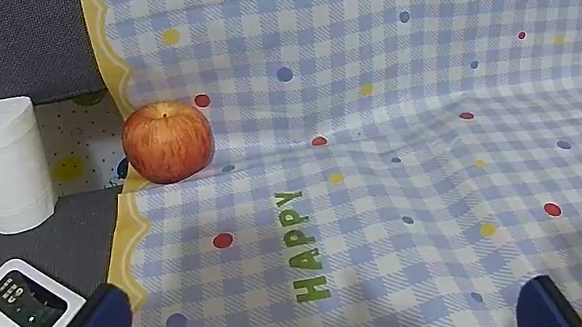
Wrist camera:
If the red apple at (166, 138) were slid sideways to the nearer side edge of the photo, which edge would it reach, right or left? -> left
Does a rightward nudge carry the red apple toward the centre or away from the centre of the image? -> toward the centre
